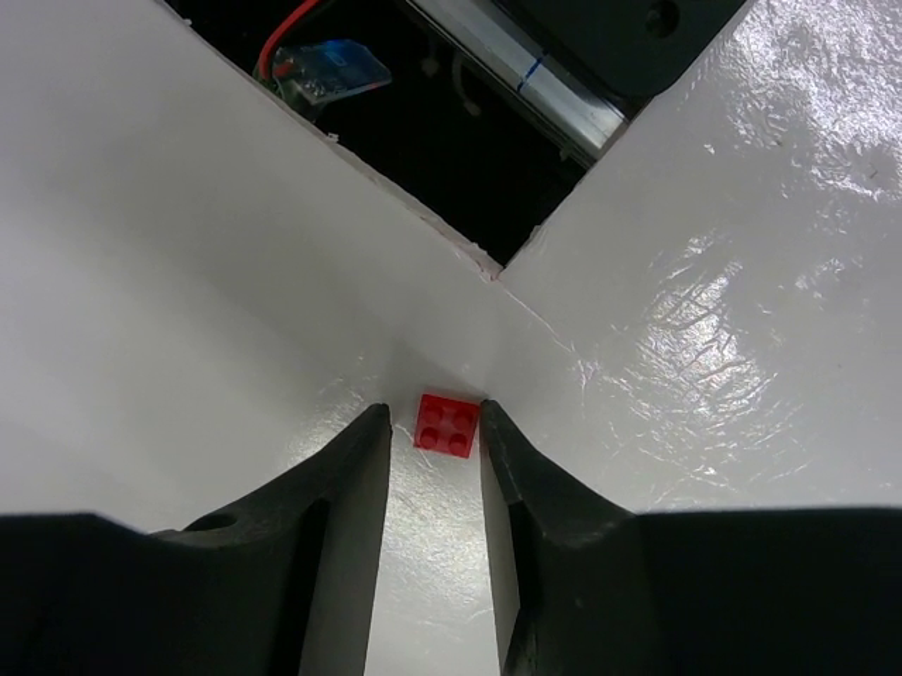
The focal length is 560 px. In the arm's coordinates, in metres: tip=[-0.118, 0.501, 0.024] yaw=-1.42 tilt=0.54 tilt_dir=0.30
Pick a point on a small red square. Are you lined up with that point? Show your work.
Small red square: at (446, 421)
Spot straight below the gripper: (434, 411)
Offset right in the picture ~ 0.004 m
Offset up in the picture ~ -0.003 m
Picture right, in the arm's axes = (cos(yaw), sin(yaw)) = (cos(-1.42), sin(-1.42)) = (0.150, -0.989)
Picture up, in the arm's axes = (-sin(yaw), cos(yaw)) = (0.989, 0.150)
Move = offset right * picture right + offset up * picture up = 0.004 * (0.150, -0.989) + (-0.003) * (0.989, 0.150) = (-0.002, -0.004) m
New position = tip + move = (-0.118, 0.501) + (-0.002, -0.004) = (-0.120, 0.497) m
Distance to move = sqrt((-0.002)**2 + (-0.004)**2) = 0.004 m
Lined up (within 0.02 m)? 0.004 < 0.02, so yes
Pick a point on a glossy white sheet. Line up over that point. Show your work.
Glossy white sheet: at (217, 285)
Spot straight below the gripper: (434, 411)
Offset right in the picture ~ -0.055 m
Offset up in the picture ~ 0.035 m
Picture right, in the arm's axes = (cos(yaw), sin(yaw)) = (cos(-1.42), sin(-1.42)) = (0.150, -0.989)
Picture up, in the arm's axes = (-sin(yaw), cos(yaw)) = (0.989, 0.150)
Move = offset right * picture right + offset up * picture up = -0.055 * (0.150, -0.989) + 0.035 * (0.989, 0.150) = (0.026, 0.060) m
New position = tip + move = (-0.118, 0.501) + (0.026, 0.060) = (-0.092, 0.561) m
Distance to move = sqrt(0.026**2 + 0.060**2) = 0.065 m
Lined up to begin with (within 0.02 m)? 0.065 >= 0.02, so no
